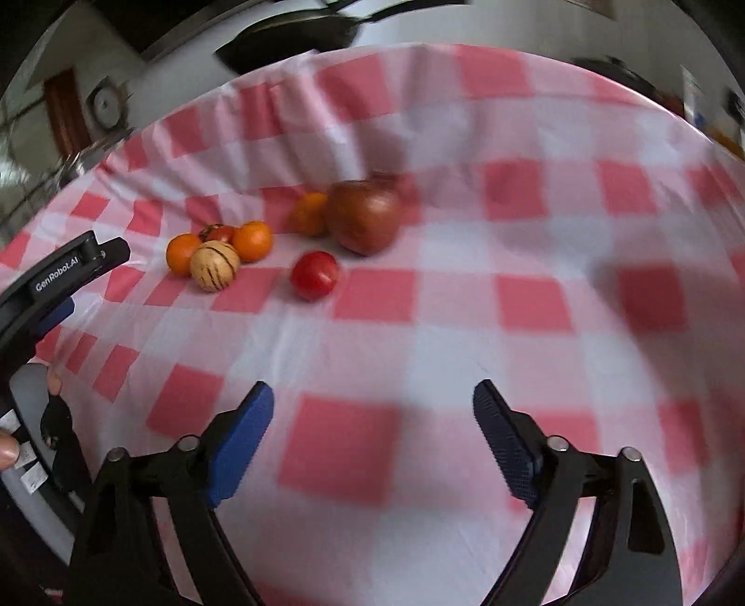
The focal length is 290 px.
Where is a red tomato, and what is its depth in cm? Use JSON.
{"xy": [314, 276], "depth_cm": 19.2}
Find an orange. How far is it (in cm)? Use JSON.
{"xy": [252, 240], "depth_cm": 23.9}
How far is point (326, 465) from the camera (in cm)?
12.8
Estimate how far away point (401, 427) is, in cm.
13.9
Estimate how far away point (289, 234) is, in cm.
28.5
